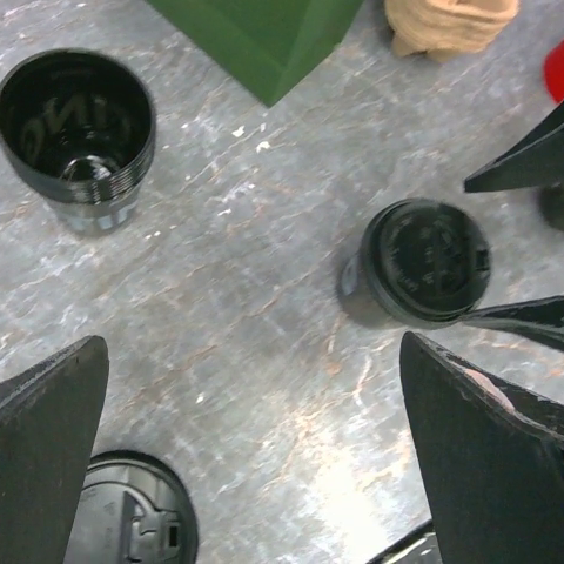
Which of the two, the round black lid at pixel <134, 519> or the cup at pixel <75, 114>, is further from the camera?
The cup.
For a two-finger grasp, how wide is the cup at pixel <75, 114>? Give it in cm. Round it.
Approx. 9 cm.
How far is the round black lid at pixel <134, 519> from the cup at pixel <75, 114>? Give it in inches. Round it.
Approx. 10 in.
